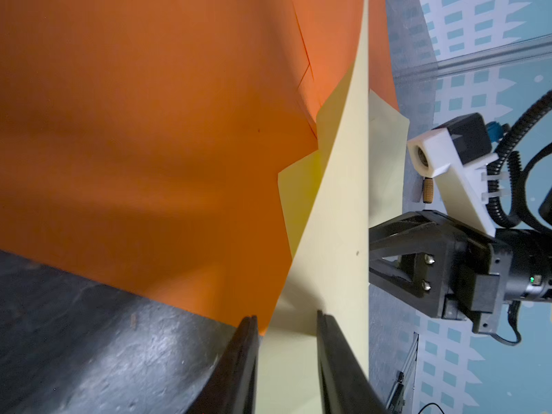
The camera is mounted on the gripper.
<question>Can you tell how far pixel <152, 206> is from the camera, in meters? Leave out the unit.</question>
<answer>0.097</answer>
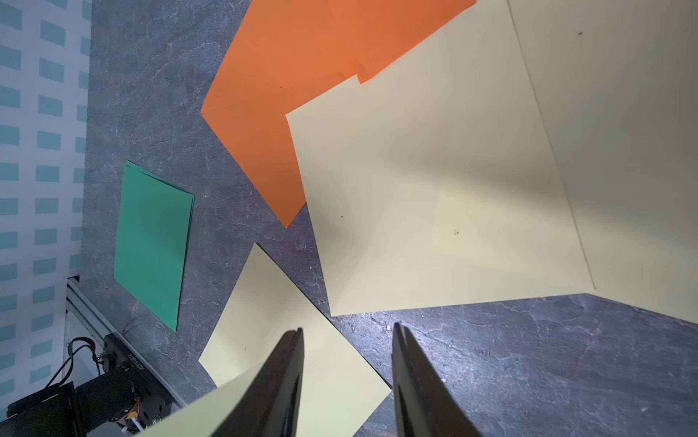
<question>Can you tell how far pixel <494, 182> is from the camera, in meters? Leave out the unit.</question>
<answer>0.170</answer>
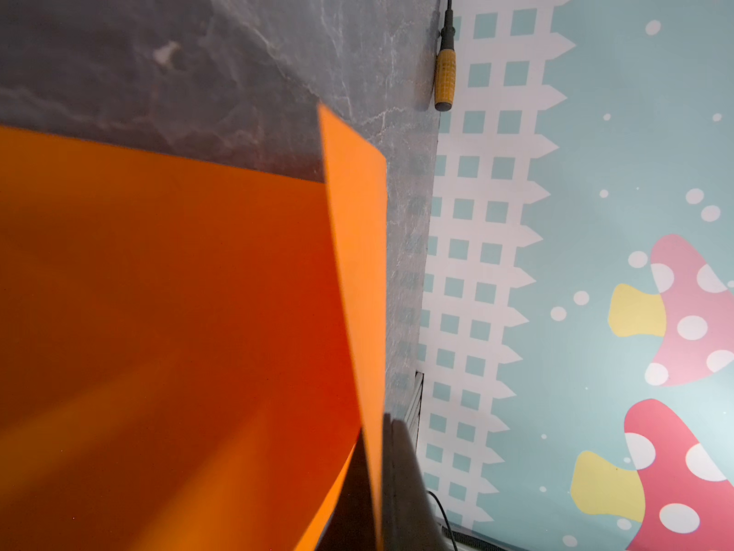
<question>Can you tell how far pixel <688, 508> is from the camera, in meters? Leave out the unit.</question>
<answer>0.439</answer>
